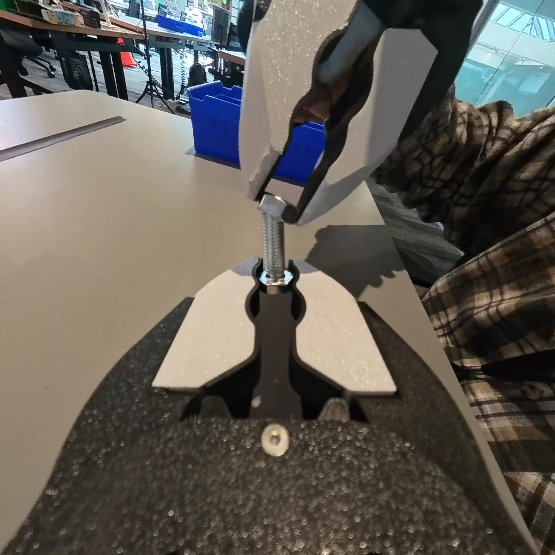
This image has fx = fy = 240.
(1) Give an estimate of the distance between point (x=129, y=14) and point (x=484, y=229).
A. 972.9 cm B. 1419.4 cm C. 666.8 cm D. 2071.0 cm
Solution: C.
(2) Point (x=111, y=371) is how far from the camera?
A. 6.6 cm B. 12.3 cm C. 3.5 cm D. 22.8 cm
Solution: A.
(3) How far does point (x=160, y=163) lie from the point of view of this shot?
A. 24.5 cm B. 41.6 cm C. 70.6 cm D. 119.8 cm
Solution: B.
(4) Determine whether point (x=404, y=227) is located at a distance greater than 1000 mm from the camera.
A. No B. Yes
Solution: B.
